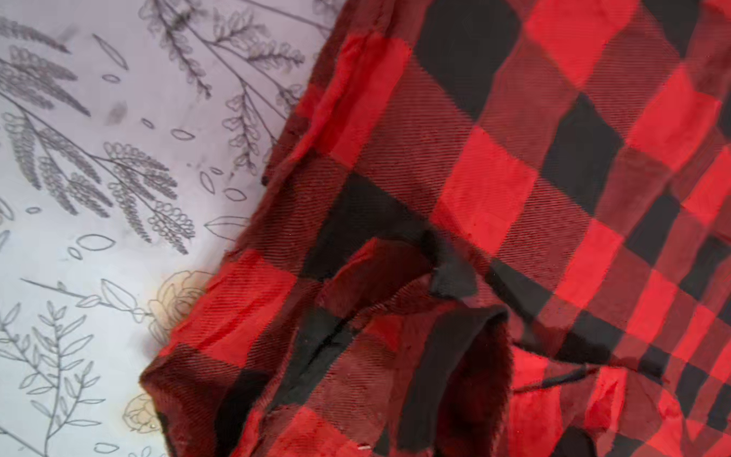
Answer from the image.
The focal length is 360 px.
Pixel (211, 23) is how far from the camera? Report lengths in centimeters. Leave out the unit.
11.8
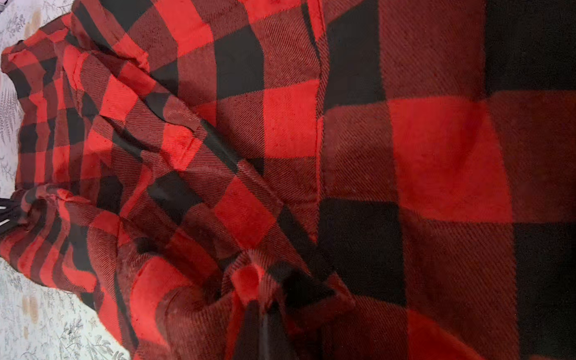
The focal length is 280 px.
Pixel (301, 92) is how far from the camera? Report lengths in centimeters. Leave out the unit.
14.8
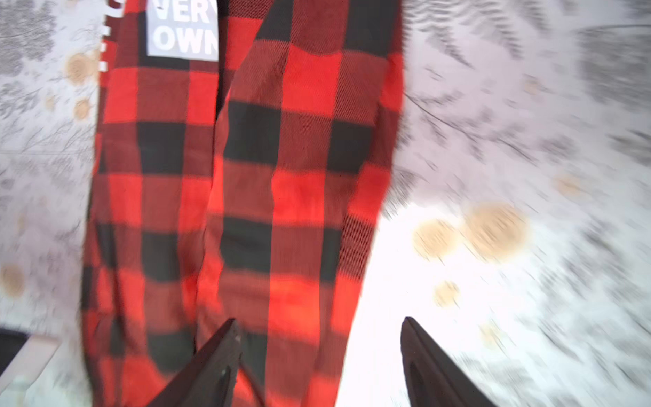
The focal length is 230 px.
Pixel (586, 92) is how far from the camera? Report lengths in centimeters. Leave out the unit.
15.4
